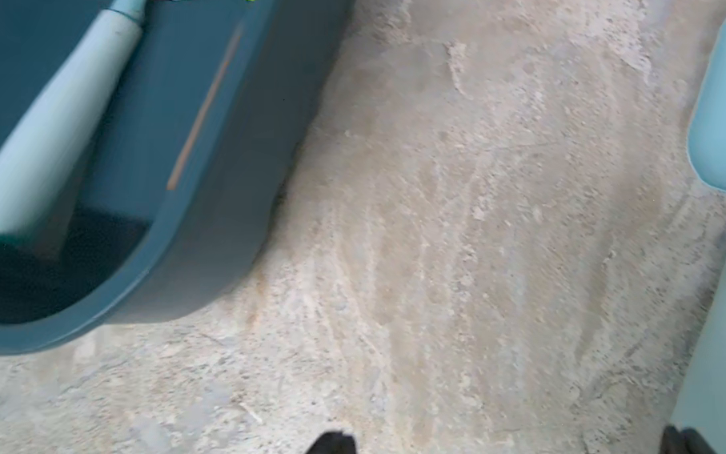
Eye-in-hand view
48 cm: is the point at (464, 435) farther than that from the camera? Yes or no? No.
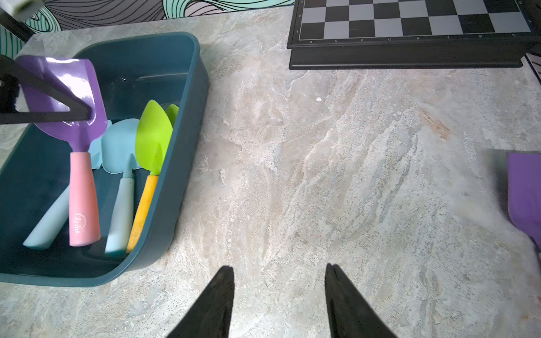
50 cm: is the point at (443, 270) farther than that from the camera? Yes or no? No.
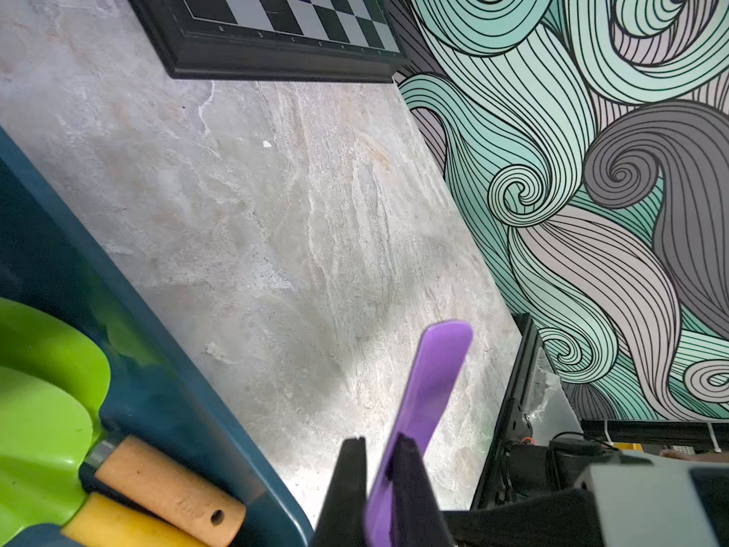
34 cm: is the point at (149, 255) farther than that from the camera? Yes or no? No.
